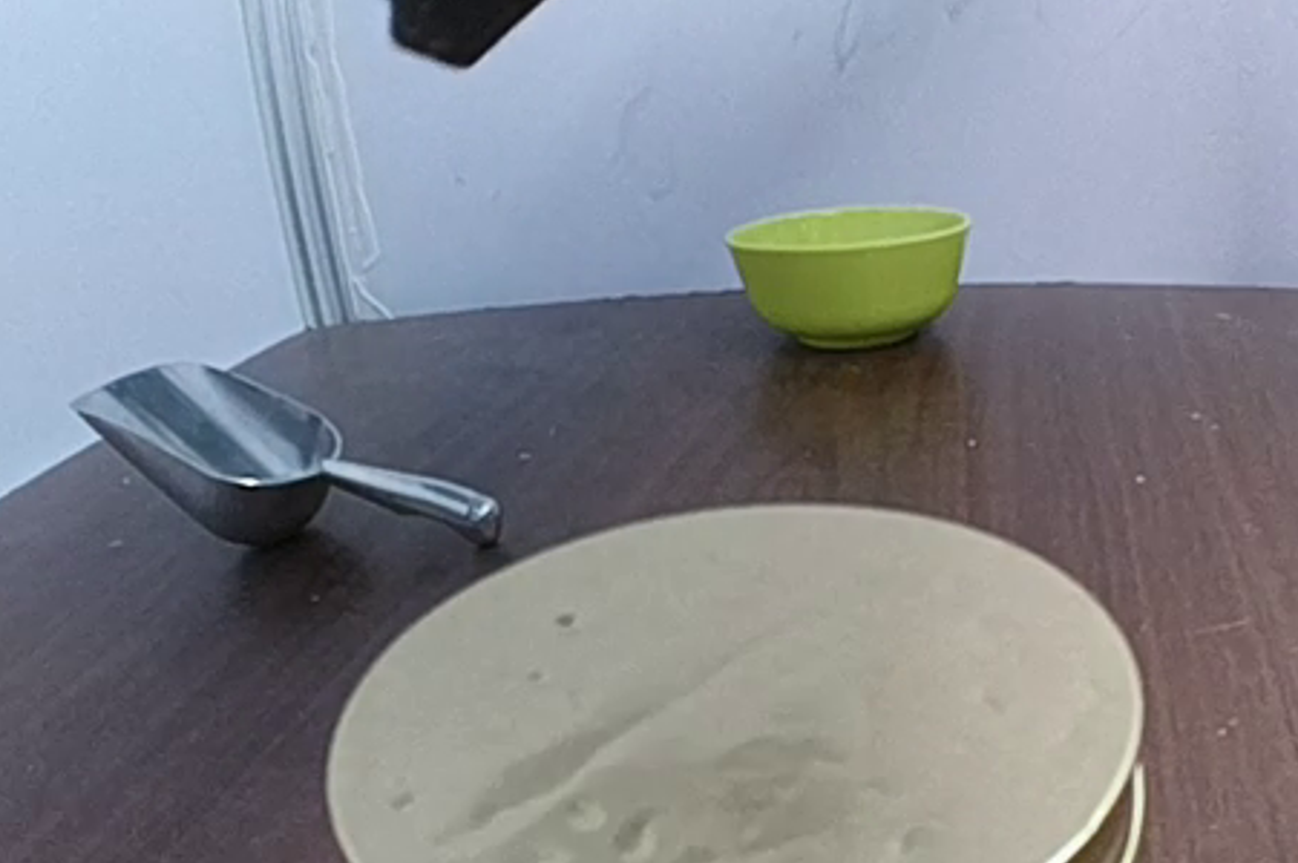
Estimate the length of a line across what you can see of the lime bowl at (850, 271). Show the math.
Actual span ≈ 9.8 cm
Edge pixels: (741, 279), (959, 279)
Apparent span = 959 − 741 = 218 px
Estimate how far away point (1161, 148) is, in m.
0.511
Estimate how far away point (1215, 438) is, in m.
0.302
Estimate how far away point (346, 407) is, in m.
0.437
